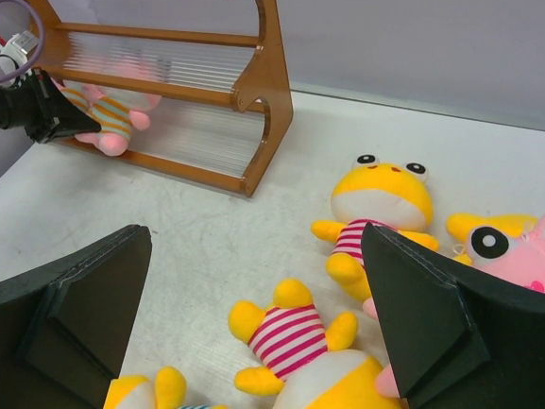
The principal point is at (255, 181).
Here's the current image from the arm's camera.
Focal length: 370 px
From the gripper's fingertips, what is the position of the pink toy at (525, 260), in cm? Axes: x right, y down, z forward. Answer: [21.9, 4.5, 14.5]
